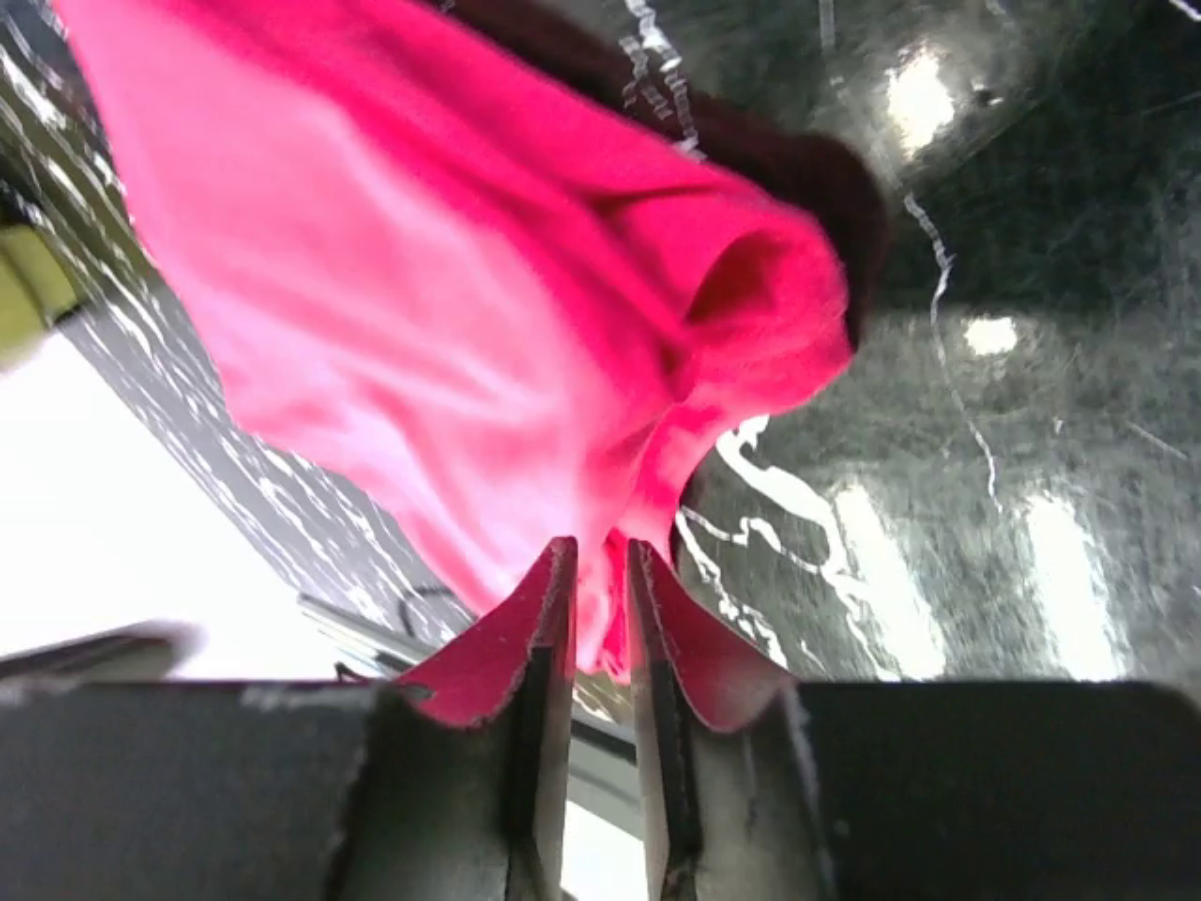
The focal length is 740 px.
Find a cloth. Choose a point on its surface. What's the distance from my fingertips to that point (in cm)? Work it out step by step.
Where the fingertips would meet: pixel (599, 554), depth: about 14.9 cm
Cloth: pixel (470, 291), depth: about 15.2 cm
Ahead = object depth - fingertip depth = 15.2 - 14.9 = 0.3 cm
Right of the fingertips: about -2.7 cm
Down from the fingertips: about -5.4 cm
Straight-line distance = sqrt(ahead^2 + right^2 + down^2) = sqrt(0.3^2 + (-2.7)^2 + (-5.4)^2) = 6.0 cm
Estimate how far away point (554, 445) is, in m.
0.17
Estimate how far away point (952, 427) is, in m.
0.14
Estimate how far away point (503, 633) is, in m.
0.10
